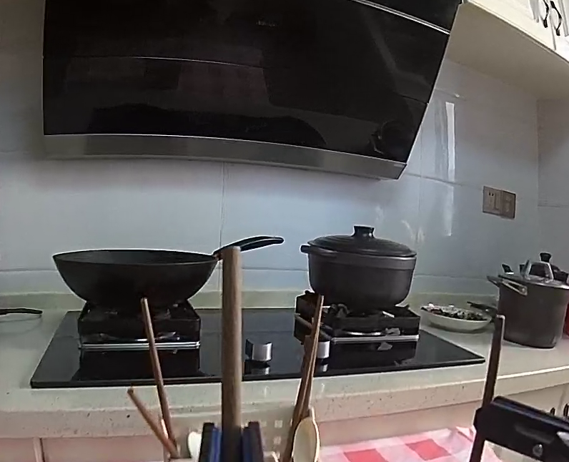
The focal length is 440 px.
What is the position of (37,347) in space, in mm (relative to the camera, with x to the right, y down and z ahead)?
(-430, 189, 664)

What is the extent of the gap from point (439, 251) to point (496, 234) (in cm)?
27.8

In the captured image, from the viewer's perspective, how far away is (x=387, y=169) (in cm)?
116.9

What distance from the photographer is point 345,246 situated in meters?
0.87

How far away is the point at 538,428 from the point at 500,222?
146.9 centimetres

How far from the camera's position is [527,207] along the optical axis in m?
1.51

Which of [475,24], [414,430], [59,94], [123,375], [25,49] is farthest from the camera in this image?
[475,24]

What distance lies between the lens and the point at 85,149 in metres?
0.91

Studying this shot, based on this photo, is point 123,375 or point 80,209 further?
point 80,209

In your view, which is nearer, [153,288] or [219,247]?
[153,288]

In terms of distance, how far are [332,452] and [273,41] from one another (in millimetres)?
807

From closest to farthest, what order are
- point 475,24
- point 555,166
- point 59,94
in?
1. point 59,94
2. point 475,24
3. point 555,166

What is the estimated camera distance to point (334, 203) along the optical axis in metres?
1.23

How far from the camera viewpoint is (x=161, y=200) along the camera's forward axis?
106.4 centimetres

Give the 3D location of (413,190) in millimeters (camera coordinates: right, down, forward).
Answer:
(396, -135, 1324)

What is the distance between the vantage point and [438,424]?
664 mm

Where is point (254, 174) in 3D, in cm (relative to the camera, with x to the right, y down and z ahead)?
(-7.6, -14.9, 114.5)

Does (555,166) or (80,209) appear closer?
(80,209)

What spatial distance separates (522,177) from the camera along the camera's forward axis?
4.911ft

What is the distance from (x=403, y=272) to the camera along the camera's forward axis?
85.7cm

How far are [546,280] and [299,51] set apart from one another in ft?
2.52

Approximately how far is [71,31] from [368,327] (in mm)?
845

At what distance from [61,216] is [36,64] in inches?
16.02
